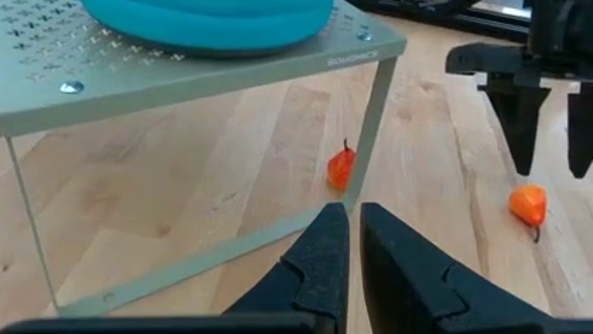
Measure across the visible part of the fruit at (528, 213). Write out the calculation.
Physical size ≈ 2.8 cm
Opposite edges: (511, 213), (546, 213)
Apparent size = 546 - 511 = 35 px
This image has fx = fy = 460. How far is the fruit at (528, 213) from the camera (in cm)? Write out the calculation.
Distance = focal length × physical size / apparent size = 460 × 2.8 / 35 = 36.8 cm
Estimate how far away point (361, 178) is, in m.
0.37
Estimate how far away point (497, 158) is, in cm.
47.2
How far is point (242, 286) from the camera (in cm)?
30.6
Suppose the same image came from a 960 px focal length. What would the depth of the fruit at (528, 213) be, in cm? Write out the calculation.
Distance = focal length × physical size / apparent size = 960 × 2.8 / 35 = 76.8 cm
